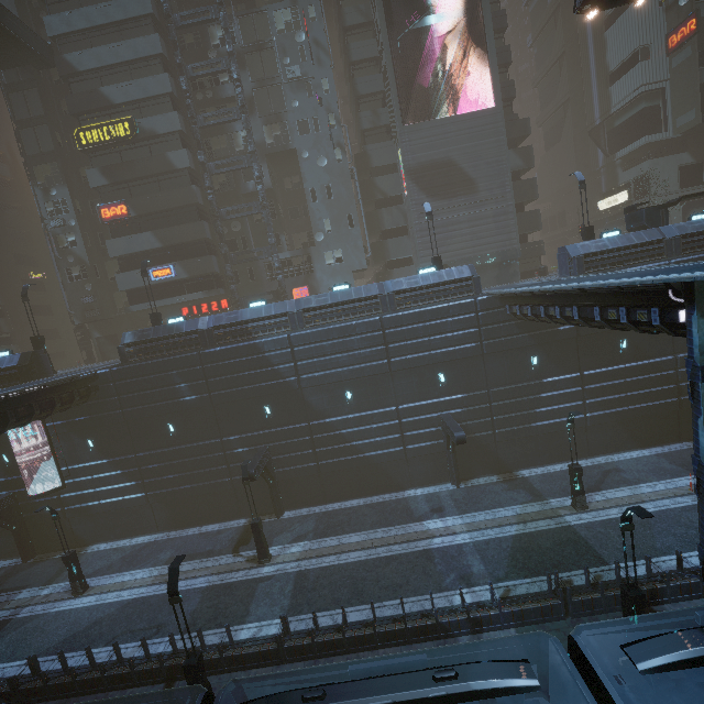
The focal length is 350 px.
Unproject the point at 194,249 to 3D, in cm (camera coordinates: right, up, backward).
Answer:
(-1415, 922, -3156)

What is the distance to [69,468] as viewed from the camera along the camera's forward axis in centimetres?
2394

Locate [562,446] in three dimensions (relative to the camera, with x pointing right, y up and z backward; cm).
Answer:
(1408, -629, -2353)

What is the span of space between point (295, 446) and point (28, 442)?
18251mm

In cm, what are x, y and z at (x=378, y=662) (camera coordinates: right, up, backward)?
(65, -752, -852)

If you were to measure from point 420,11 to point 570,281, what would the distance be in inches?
1806

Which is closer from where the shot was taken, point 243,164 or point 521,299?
point 521,299

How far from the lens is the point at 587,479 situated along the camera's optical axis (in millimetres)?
21391

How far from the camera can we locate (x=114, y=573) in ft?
69.5

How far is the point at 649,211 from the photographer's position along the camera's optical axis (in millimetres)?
23828

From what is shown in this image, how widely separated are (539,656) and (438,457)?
12080mm

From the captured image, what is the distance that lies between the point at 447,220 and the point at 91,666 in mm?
36232

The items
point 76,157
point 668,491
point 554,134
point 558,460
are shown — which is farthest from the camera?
point 554,134

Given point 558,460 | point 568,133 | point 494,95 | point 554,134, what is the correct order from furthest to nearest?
point 554,134
point 568,133
point 494,95
point 558,460

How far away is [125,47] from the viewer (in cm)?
2903

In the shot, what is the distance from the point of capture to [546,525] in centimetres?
1825

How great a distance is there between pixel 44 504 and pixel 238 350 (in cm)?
1758

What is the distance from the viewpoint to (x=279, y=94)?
32.2 metres

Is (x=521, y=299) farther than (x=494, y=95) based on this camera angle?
No

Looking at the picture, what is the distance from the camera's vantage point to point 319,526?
21891 millimetres

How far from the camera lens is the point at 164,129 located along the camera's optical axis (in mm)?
29859

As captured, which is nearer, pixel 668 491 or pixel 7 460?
pixel 668 491

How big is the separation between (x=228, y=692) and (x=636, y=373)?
26375 mm
